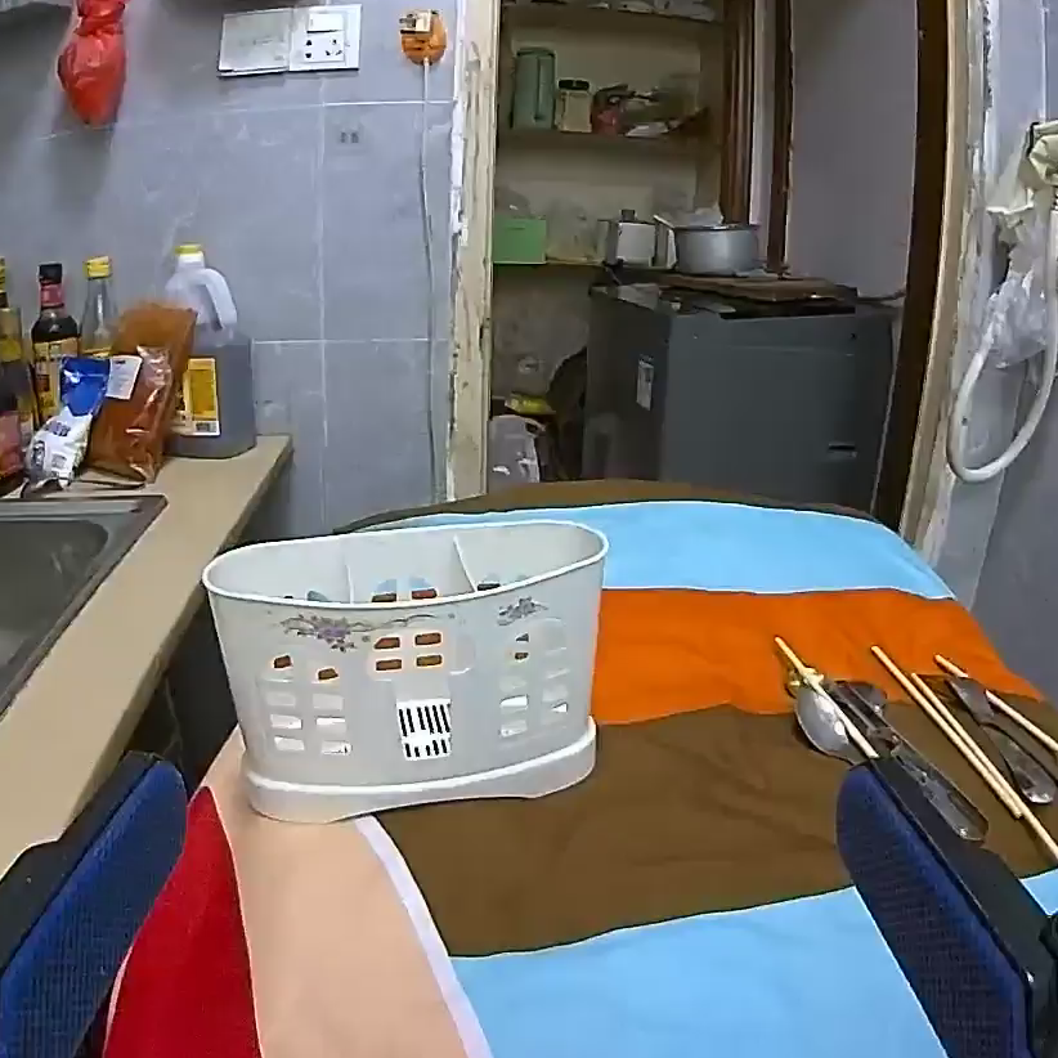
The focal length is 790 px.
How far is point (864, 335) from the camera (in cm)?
139.9
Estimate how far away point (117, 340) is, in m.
0.843
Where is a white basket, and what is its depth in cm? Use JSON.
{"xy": [393, 663], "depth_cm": 33.9}
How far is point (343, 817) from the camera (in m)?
0.371
